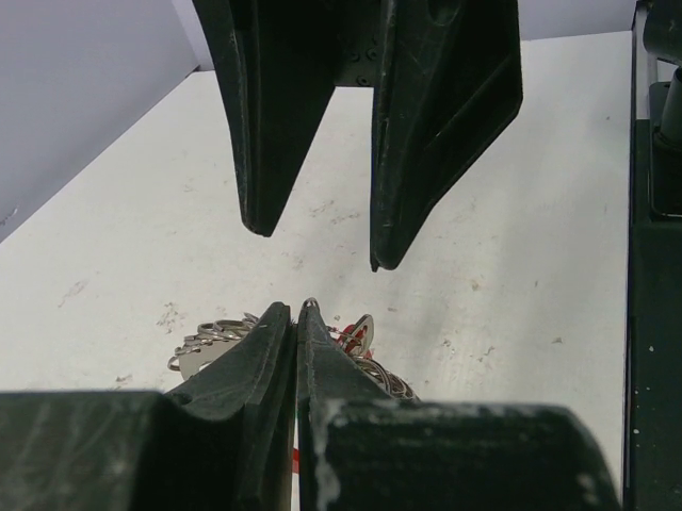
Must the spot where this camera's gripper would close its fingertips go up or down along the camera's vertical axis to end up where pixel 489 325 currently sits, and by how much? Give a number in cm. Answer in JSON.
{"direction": "down", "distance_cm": 3.1}

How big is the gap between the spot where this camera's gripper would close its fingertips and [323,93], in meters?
0.099

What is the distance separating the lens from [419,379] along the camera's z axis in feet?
1.029

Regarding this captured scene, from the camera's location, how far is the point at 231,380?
0.272 ft

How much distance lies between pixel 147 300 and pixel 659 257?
0.425m

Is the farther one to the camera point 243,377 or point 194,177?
point 194,177

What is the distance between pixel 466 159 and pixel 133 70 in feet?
2.617

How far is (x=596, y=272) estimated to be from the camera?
343 mm

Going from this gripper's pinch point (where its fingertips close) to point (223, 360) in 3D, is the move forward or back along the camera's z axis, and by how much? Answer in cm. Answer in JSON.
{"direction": "back", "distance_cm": 5.5}

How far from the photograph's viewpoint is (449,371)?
31.4 cm

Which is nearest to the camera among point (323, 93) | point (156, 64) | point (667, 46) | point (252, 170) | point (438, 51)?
point (438, 51)

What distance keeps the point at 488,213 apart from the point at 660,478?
0.229 meters

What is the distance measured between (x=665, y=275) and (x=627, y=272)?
0.022 metres

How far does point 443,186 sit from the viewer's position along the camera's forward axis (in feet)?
0.537

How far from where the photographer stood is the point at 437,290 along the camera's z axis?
36.4 centimetres

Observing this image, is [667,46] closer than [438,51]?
No

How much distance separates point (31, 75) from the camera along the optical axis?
63.1 centimetres

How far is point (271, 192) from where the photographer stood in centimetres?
17.8

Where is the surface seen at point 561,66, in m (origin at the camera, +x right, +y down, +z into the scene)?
(0.257, -0.222, 0.557)

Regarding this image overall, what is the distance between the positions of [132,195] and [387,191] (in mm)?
532

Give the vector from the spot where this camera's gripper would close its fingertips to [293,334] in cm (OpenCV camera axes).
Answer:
(0.1, 0.3, -2.2)

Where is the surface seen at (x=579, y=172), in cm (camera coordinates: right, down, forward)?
(21.0, -7.3, 42.1)

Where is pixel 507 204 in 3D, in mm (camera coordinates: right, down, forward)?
(145, -44, 413)

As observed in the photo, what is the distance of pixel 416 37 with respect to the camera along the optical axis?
0.125 metres

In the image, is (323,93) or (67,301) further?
(67,301)

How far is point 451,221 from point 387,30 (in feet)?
0.984

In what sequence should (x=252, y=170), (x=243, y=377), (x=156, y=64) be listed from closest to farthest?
(x=243, y=377) → (x=252, y=170) → (x=156, y=64)
